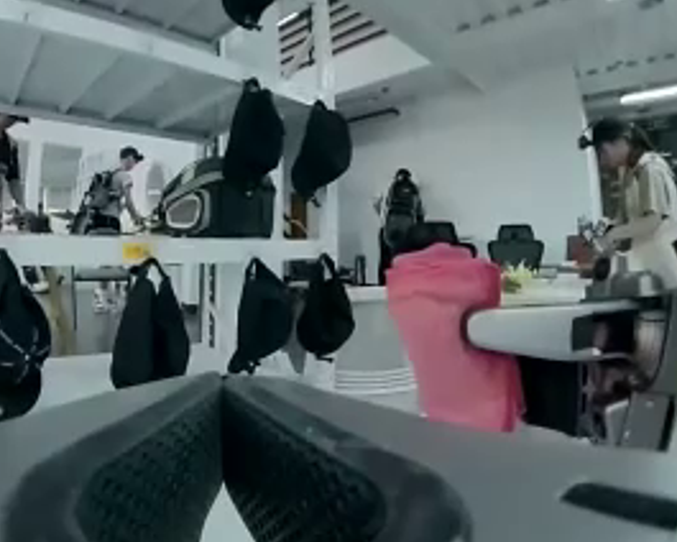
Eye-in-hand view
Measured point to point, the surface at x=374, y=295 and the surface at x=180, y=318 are 2.1 feet apart.
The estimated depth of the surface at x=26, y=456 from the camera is 0.2 feet.
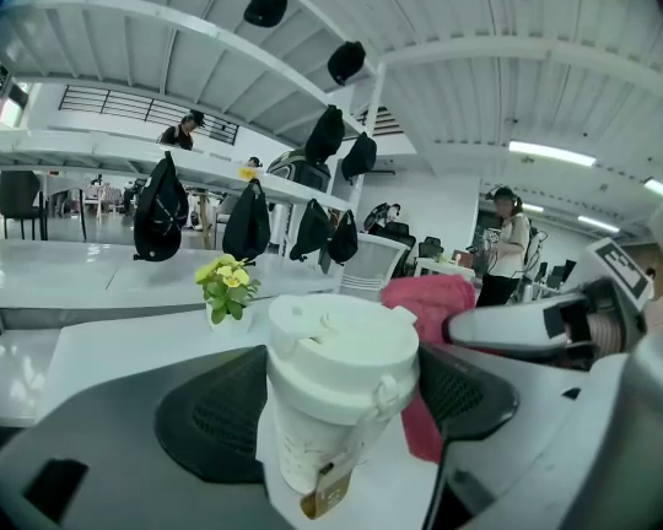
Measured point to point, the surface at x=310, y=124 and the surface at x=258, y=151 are 14.1 feet apart.
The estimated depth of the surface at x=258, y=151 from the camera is 13.6 feet.
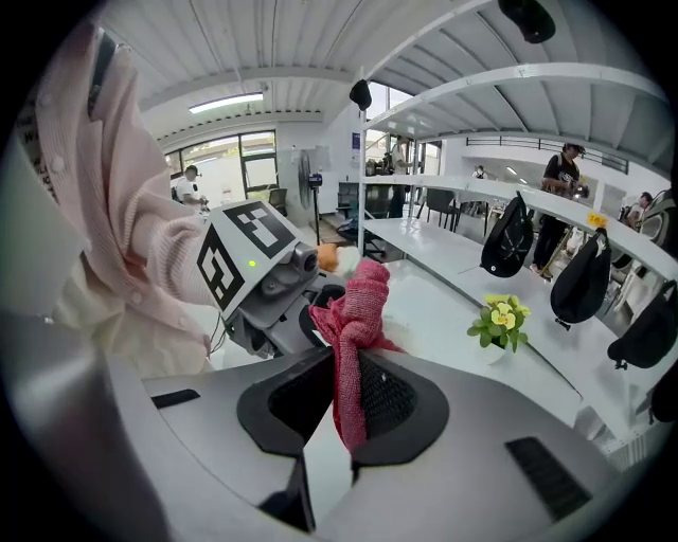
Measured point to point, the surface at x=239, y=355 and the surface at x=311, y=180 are 6.7 feet apart.
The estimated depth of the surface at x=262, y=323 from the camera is 0.4 feet.
